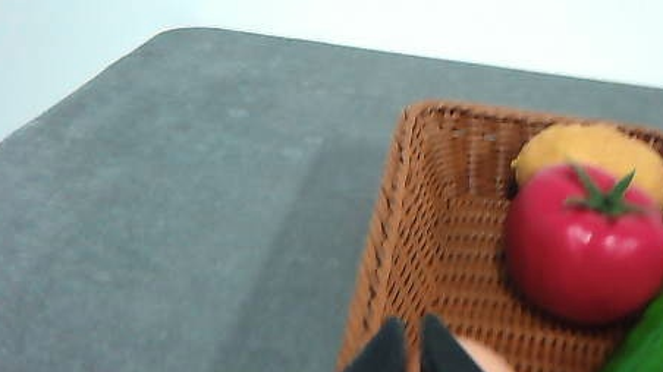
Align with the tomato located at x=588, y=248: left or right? right
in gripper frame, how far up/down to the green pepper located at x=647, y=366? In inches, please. down by 4.3 inches
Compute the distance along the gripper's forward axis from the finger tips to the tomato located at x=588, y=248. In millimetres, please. ~181 millimetres
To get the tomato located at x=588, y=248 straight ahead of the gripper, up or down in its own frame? down
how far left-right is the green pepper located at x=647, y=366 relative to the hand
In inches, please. right by 4.0 inches
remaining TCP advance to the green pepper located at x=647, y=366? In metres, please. ~0.139 metres
